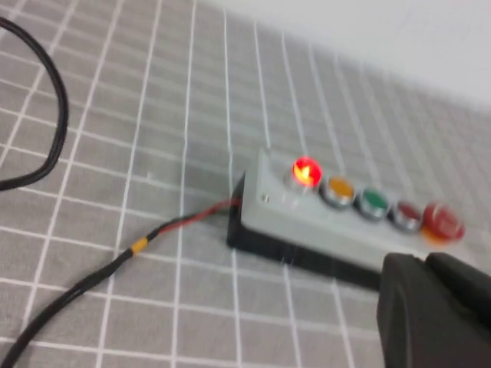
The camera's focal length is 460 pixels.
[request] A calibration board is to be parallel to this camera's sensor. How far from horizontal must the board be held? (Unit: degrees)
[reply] 49°
